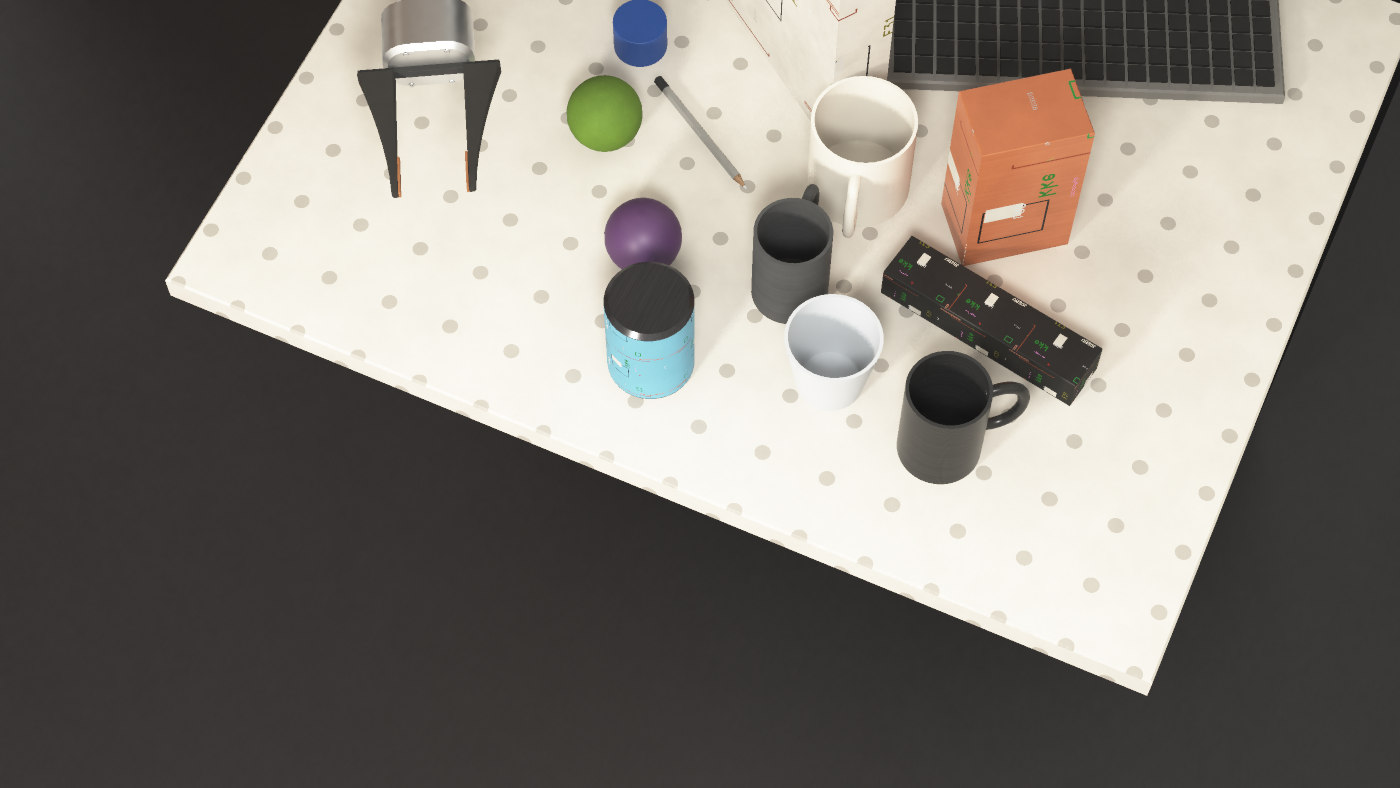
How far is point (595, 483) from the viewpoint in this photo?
320.6cm

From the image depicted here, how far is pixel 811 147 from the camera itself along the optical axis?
2225 millimetres

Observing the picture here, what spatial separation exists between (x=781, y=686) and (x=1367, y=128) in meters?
1.080

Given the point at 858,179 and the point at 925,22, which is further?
the point at 925,22

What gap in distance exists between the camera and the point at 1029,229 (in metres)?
2.226

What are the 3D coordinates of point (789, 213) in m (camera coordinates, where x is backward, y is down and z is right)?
(-2.189, -0.151, 0.075)

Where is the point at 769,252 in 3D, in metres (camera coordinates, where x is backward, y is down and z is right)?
(-2.235, -0.121, 0.060)

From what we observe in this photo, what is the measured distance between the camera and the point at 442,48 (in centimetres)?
216.3

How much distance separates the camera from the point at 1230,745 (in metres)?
3.050

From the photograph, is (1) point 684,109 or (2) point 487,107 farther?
(1) point 684,109

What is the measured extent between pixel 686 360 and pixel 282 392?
47.77 inches

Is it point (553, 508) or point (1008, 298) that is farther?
point (553, 508)

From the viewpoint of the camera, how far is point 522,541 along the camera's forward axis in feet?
10.399

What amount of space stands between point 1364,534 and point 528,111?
4.424 ft

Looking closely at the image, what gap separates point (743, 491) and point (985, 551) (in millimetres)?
204

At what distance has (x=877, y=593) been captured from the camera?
3.139m

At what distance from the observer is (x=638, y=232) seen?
2197 millimetres
